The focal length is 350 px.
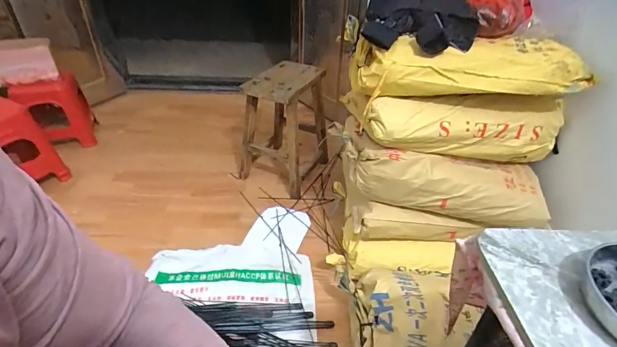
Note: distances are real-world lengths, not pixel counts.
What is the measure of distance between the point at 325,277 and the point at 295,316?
0.663 feet

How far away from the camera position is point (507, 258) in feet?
1.260

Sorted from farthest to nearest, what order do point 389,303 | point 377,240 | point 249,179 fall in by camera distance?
1. point 249,179
2. point 377,240
3. point 389,303

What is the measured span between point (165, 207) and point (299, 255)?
763 mm

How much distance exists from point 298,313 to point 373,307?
0.313 metres

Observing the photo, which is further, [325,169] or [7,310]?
[325,169]

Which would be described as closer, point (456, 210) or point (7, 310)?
point (7, 310)

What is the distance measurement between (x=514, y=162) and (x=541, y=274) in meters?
0.952

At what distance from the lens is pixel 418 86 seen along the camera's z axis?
39.20 inches

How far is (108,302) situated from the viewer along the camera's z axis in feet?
0.806

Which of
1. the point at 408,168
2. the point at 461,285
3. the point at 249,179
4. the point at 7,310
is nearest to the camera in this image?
the point at 7,310

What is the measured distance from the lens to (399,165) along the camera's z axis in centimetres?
107.0

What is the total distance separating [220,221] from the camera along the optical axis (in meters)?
1.579

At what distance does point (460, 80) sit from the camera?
3.196 feet

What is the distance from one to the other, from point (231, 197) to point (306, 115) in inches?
50.81

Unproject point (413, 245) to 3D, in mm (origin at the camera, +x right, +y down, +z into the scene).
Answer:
(370, 253, 1231)

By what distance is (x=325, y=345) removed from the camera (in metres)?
1.023

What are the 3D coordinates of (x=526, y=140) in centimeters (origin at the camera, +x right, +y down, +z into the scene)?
(69.7, -10.4, 111.2)

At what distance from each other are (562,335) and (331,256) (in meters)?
0.968

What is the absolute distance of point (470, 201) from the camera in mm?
1098

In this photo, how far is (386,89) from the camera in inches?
39.83

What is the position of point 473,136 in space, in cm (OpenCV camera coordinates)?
(49.7, -11.0, 105.1)

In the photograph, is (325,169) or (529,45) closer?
(529,45)
